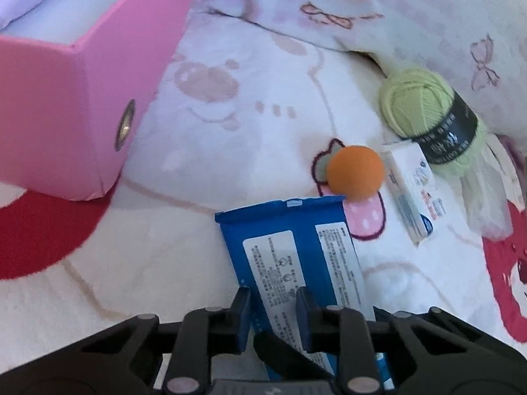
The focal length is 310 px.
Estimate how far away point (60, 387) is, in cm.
5.1
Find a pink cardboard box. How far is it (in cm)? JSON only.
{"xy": [39, 115], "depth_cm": 7.3}
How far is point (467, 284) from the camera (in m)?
0.249
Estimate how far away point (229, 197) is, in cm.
18.3
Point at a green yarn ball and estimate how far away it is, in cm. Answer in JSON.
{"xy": [415, 98], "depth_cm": 22.7}
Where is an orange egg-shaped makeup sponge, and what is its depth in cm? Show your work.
Position in the image: (355, 171)
Endpoints: (345, 196), (366, 146)
Apparent span = √((366 − 345)² + (196 − 146)²) = 54 px
Actual span ≈ 3.7 cm
Distance from the camera = focal length × actual span / apparent span = 310 × 3.7 / 54 = 21.2 cm
